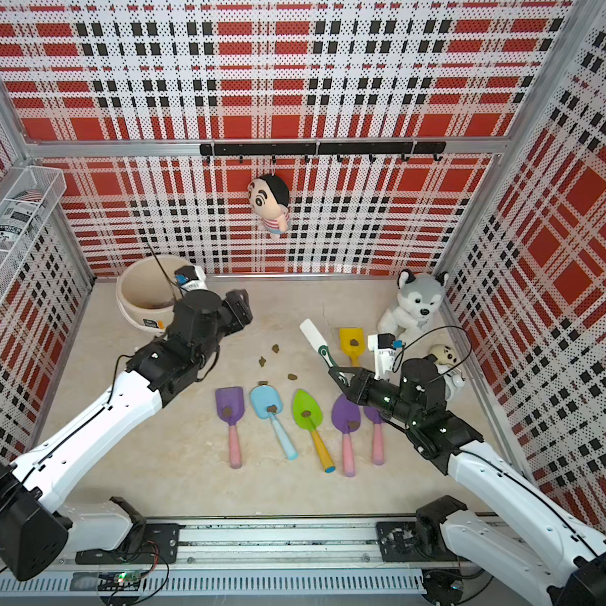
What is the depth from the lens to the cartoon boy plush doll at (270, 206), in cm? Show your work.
Edges: (266, 175), (274, 238)
Actual size ≈ 17.0 cm
Size in the image = √((274 − 266)² + (238 − 175)²) = 64 px
Focal length ≈ 370 px
Distance from the camera = focal length × actual size / size in the image = 370 × 17.0 / 64 = 98.3 cm
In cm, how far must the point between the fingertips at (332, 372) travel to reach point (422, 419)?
21.5
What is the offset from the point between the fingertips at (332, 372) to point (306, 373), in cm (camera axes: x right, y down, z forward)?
-2.1, 3.9, 21.5
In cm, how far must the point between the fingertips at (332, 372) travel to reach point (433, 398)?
22.7
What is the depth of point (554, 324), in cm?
81.1
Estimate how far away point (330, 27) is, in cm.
74.1
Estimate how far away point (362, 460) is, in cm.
85.8
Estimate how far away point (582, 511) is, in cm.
75.1
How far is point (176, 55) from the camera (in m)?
0.774
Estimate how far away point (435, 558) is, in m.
0.717
